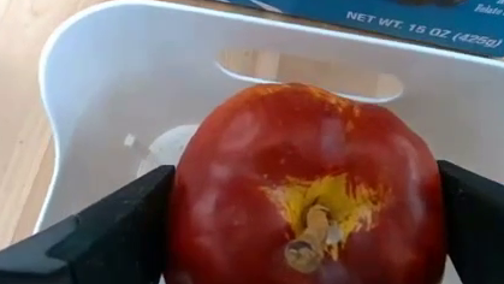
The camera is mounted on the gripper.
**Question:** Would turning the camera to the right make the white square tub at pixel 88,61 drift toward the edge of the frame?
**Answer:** Yes

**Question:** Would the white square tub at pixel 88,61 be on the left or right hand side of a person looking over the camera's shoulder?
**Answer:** Left

